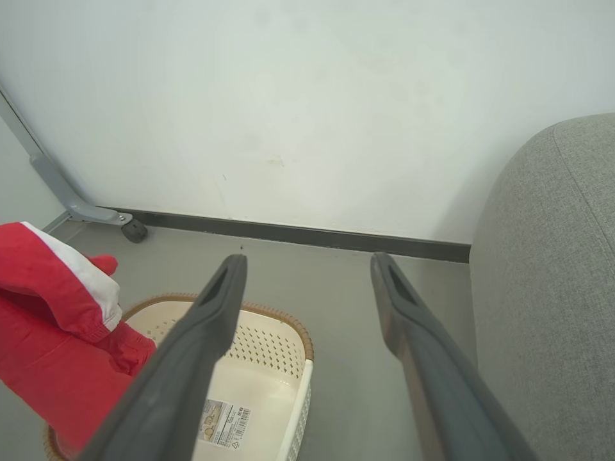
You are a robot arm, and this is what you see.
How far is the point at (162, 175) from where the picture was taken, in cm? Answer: 73.6 centimeters from the camera.
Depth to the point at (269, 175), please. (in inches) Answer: Around 24.9 inches.
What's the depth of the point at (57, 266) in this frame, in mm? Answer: About 266 millimeters from the camera.
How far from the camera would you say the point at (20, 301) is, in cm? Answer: I'd estimate 26.0 centimeters.
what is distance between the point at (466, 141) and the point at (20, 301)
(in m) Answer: About 0.553 meters.
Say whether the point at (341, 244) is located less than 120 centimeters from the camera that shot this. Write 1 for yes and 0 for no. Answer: 1
